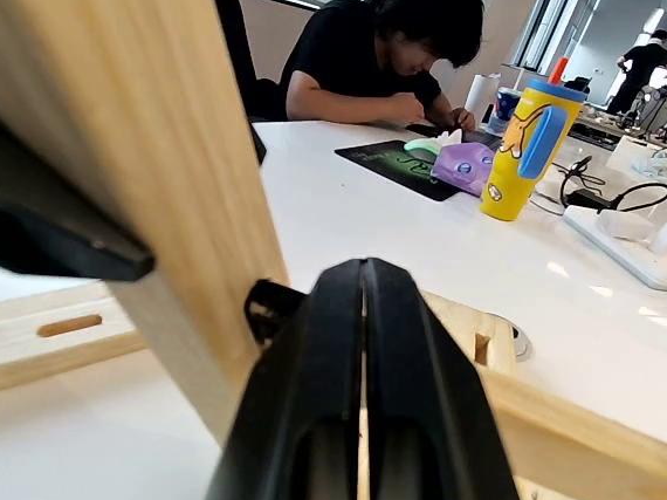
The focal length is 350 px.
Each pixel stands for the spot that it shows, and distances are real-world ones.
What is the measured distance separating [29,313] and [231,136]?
0.697 feet

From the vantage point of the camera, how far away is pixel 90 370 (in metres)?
0.219

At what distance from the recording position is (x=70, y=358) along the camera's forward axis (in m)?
0.213

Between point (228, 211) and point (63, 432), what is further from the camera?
point (63, 432)

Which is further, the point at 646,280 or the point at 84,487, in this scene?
the point at 646,280

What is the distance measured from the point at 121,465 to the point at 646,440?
21.7 centimetres

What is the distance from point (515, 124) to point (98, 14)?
0.571 meters

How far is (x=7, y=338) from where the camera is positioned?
8.10 inches

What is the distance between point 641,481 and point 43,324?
285mm

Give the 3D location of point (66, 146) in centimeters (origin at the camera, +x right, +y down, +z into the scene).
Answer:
(-5.0, -1.9, 7.0)

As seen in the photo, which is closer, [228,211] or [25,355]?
[228,211]

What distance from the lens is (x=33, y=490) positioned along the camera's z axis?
16.3 cm

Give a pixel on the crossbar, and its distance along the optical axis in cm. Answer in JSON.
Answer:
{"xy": [606, 429], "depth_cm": 9.2}

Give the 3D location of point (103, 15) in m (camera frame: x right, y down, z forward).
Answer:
(-0.040, -0.041, 0.065)

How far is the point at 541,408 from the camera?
0.093 meters

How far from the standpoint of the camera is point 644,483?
0.088 m

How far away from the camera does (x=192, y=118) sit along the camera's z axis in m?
0.085

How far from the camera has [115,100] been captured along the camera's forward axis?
68 mm
